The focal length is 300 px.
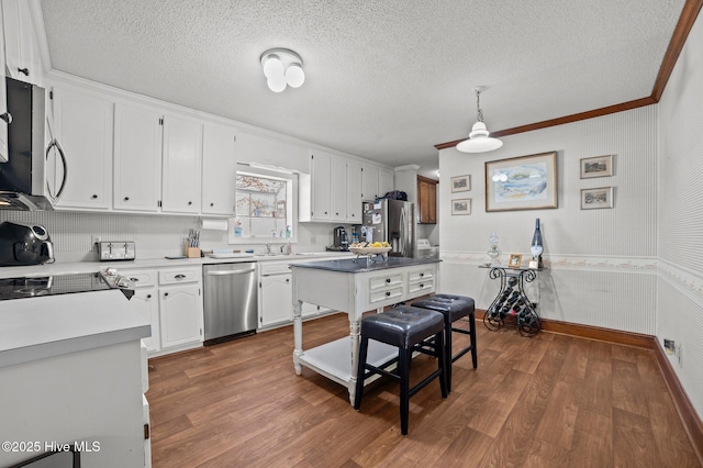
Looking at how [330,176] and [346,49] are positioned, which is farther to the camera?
[330,176]

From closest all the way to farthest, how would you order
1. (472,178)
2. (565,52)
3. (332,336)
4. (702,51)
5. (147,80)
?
1. (702,51)
2. (565,52)
3. (147,80)
4. (332,336)
5. (472,178)

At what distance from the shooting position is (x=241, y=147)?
365cm

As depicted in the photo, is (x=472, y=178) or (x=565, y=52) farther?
(x=472, y=178)

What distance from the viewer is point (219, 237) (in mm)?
3693

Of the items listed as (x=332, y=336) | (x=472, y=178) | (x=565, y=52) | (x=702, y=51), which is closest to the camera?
(x=702, y=51)

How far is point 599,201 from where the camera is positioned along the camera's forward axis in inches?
128

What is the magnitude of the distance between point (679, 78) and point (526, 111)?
122 centimetres

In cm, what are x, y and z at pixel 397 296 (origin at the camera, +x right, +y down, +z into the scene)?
(35, 47, 231)

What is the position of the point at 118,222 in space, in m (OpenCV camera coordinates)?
(-2.32, -0.11, 3.00)

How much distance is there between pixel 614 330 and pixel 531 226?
4.36ft

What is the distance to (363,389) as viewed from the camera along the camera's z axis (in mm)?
2004

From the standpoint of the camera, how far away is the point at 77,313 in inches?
35.4

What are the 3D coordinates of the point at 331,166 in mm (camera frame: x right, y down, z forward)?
(-314, -1044, 4672)

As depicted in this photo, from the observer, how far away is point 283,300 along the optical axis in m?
3.68

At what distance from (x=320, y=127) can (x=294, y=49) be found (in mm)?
1574

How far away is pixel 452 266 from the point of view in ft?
14.3

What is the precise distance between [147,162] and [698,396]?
436 cm

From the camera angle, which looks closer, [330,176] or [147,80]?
[147,80]

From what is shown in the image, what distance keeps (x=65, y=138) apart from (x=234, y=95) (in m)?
1.41

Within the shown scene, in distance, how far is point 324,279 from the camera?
220cm

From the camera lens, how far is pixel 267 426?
5.83 feet

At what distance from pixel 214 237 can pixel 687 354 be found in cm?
420
